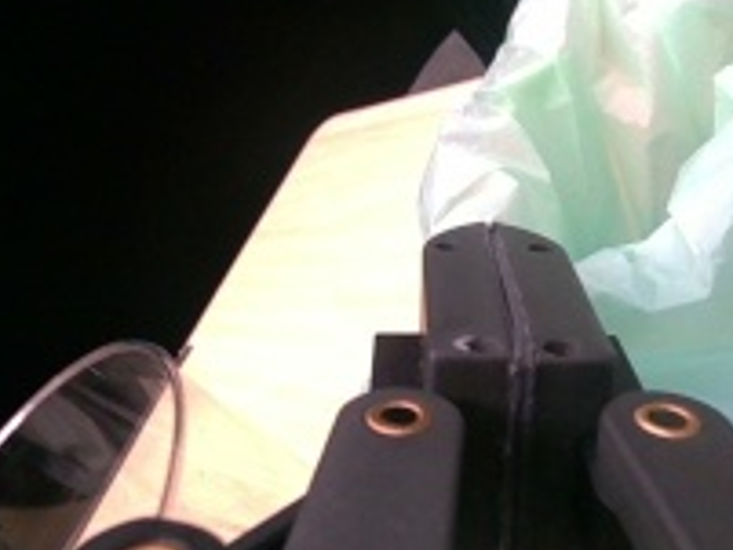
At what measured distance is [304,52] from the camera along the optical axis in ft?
4.543

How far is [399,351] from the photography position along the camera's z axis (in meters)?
0.099

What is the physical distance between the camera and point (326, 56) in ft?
4.630

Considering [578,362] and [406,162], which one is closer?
[578,362]

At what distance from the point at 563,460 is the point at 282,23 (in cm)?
135.8

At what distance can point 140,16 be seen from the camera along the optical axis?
3.923ft

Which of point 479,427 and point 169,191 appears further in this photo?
point 169,191

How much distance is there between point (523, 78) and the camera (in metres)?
0.170

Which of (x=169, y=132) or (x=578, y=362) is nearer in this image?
(x=578, y=362)

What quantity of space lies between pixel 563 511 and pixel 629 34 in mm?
123

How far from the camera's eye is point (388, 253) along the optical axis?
507 millimetres

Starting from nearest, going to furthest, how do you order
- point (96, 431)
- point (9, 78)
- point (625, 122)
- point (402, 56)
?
point (625, 122) → point (96, 431) → point (9, 78) → point (402, 56)

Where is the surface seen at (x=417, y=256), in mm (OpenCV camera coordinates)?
(32, -11, 482)

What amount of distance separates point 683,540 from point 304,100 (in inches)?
54.47

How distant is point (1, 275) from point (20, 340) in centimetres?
9.5

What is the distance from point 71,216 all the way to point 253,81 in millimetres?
374

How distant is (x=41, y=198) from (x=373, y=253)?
77.6 cm

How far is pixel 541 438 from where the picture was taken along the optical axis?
81 mm

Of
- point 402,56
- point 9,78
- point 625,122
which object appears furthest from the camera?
point 402,56

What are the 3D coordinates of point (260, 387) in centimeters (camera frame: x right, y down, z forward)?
(-6.7, 7.2, 51.6)

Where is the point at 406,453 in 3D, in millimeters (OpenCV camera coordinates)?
(3, 15, 67)

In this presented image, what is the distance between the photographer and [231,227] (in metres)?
1.319

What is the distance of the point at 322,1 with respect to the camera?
1396 mm
